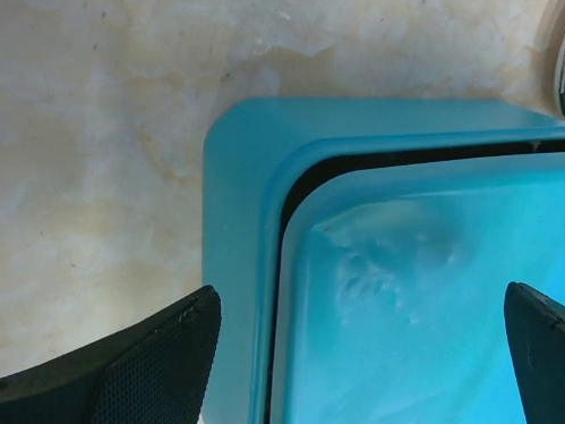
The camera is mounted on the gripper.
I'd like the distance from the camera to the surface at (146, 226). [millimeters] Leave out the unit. 199
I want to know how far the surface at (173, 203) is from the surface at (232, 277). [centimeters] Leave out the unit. 4.5
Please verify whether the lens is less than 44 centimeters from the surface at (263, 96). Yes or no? yes
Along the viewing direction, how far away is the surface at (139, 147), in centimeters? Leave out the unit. 18.6
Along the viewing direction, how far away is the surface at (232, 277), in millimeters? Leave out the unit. 172
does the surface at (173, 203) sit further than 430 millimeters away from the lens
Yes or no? no
